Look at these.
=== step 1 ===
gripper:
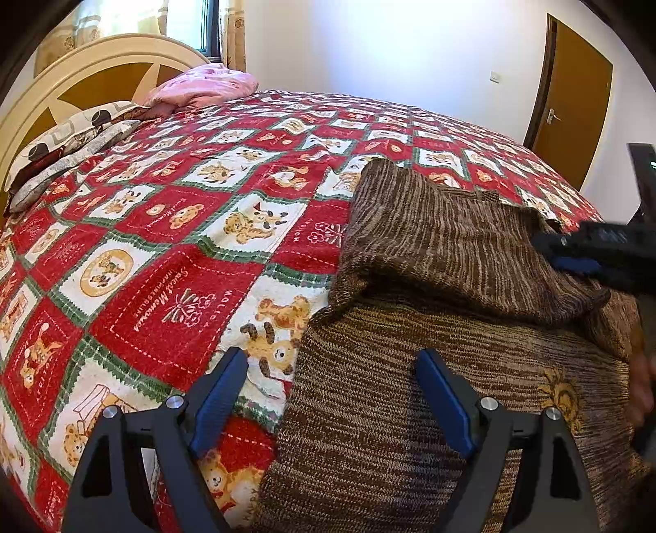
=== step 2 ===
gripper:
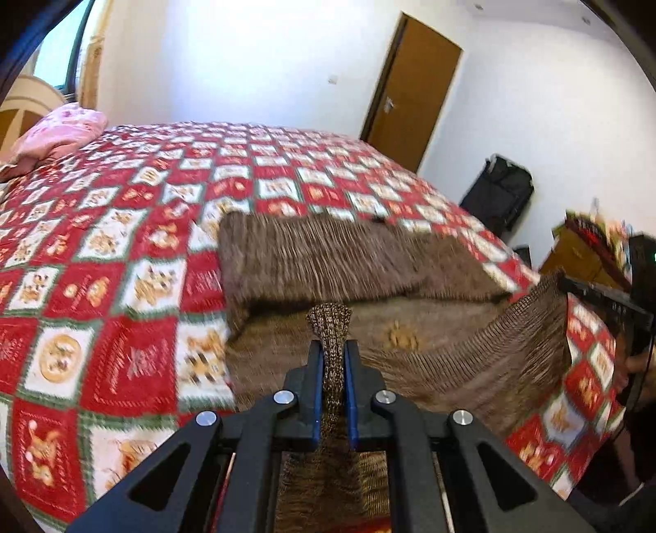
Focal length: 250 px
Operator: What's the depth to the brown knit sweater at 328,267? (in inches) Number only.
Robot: 10.7
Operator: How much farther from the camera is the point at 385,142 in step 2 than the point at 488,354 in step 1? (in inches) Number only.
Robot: 76.9
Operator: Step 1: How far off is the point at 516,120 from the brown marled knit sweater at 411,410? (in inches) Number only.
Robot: 93.0
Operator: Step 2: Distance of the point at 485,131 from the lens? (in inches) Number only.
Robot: 53.5
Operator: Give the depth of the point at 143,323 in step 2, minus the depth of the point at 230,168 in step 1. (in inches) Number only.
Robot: -3.2
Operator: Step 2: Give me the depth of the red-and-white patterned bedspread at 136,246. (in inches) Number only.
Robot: 9.0
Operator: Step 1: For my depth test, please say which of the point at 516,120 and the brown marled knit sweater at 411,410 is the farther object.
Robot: point at 516,120
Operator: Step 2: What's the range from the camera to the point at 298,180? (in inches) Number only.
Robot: 18.9
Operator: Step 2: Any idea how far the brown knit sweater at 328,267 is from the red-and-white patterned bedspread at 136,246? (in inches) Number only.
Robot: 9.1
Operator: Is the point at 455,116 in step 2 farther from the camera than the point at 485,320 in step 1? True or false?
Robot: True.
